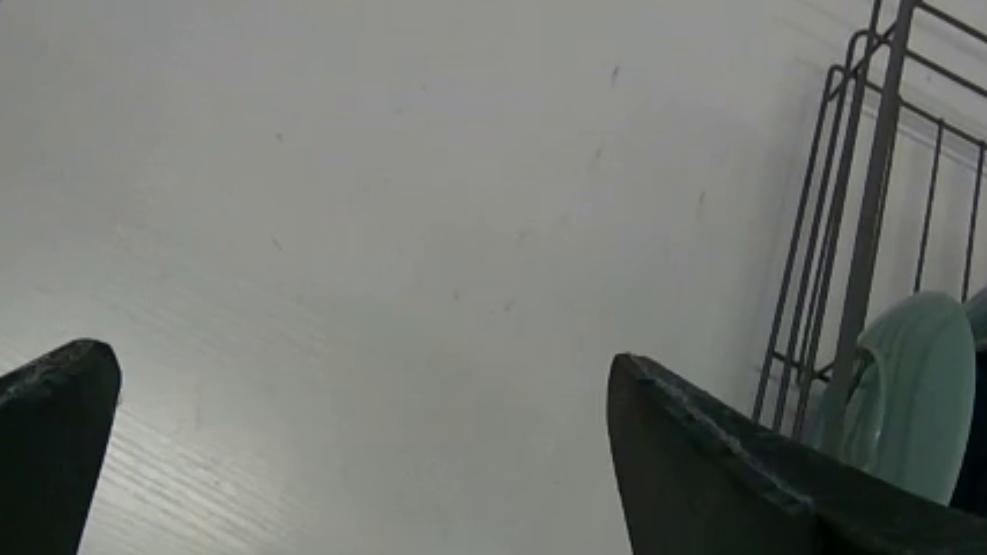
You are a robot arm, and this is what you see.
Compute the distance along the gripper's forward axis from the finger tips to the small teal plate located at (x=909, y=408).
Around 3.7 in forward.
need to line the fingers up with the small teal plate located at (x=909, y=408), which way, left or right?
It's right for the small teal plate located at (x=909, y=408).
